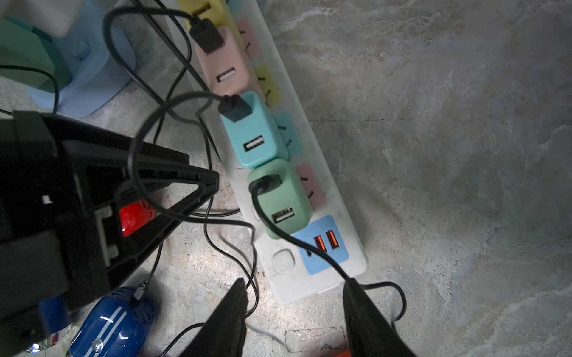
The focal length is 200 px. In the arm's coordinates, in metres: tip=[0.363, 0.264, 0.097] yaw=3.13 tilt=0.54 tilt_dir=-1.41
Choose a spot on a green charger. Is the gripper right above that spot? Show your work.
Green charger: pixel (284, 203)
Spot straight below the gripper: (300, 252)
Error right in the image ≈ -0.006 m
Error up in the image ≈ 0.037 m
Image right, in the arm's axes = (cos(yaw), sin(yaw)) = (cos(3.13), sin(3.13)) = (-1.000, 0.012)
Image up, in the arm's axes = (-sin(yaw), cos(yaw)) = (-0.012, -1.000)
Move = error right * image right + error up * image up = -0.006 * (-1.000, 0.012) + 0.037 * (-0.012, -1.000) = (0.006, -0.037) m
New position = tip + move = (0.363, 0.264) + (0.006, -0.037) = (0.369, 0.227) m
Distance to move = sqrt(0.006^2 + (-0.037)^2) = 0.037 m
Lined up (within 0.02 m)? 0.037 >= 0.02, so no
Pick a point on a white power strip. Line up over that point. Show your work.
White power strip: pixel (293, 284)
Spot straight below the gripper: (300, 252)
Error right in the image ≈ -0.006 m
Error up in the image ≈ -0.024 m
Image right, in the arm's axes = (cos(yaw), sin(yaw)) = (cos(3.13), sin(3.13)) = (-1.000, 0.012)
Image up, in the arm's axes = (-sin(yaw), cos(yaw)) = (-0.012, -1.000)
Move = error right * image right + error up * image up = -0.006 * (-1.000, 0.012) + (-0.024) * (-0.012, -1.000) = (0.006, 0.024) m
New position = tip + move = (0.363, 0.264) + (0.006, 0.024) = (0.369, 0.288) m
Distance to move = sqrt(0.006^2 + 0.024^2) = 0.025 m
Lined up to begin with (within 0.02 m)? 0.025 >= 0.02, so no
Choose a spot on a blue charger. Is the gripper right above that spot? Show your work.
Blue charger: pixel (255, 136)
Spot straight below the gripper: (300, 252)
Error right in the image ≈ -0.024 m
Error up in the image ≈ 0.073 m
Image right, in the arm's axes = (cos(yaw), sin(yaw)) = (cos(3.13), sin(3.13)) = (-1.000, 0.012)
Image up, in the arm's axes = (-sin(yaw), cos(yaw)) = (-0.012, -1.000)
Move = error right * image right + error up * image up = -0.024 * (-1.000, 0.012) + 0.073 * (-0.012, -1.000) = (0.023, -0.073) m
New position = tip + move = (0.363, 0.264) + (0.023, -0.073) = (0.386, 0.191) m
Distance to move = sqrt(0.023^2 + (-0.073)^2) = 0.077 m
Lined up (within 0.02 m)? 0.077 >= 0.02, so no
